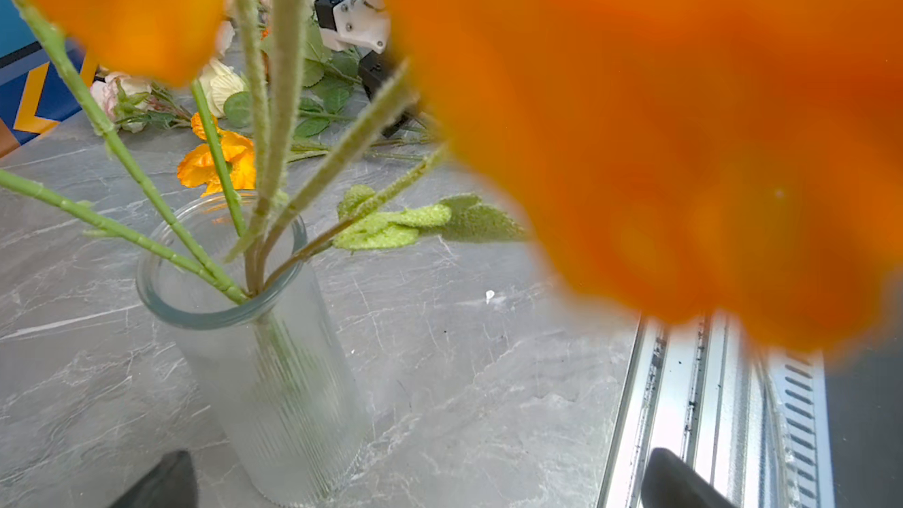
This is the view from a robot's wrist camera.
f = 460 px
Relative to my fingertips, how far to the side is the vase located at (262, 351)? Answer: left: 6.4 centimetres
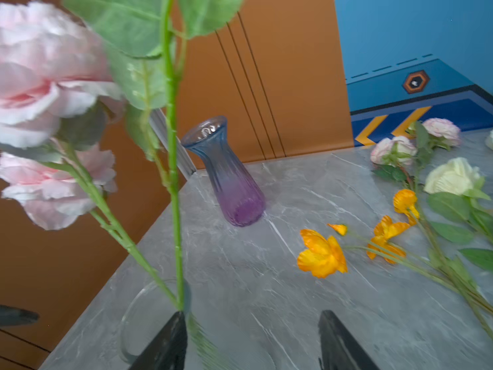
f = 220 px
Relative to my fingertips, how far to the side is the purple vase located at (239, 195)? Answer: left: 2.5 centimetres
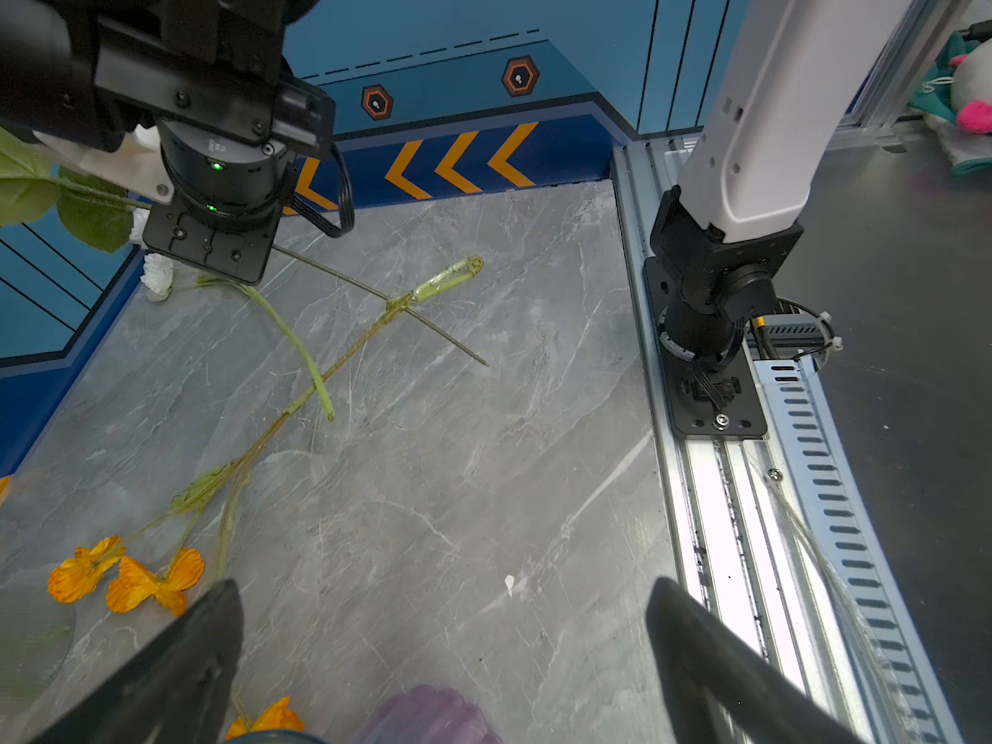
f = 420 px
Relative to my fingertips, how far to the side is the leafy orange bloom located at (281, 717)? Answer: left: 11.7 centimetres
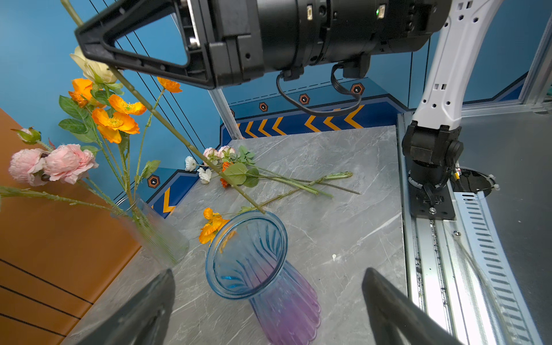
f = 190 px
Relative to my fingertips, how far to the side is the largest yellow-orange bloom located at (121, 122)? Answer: left: 25.1 centimetres
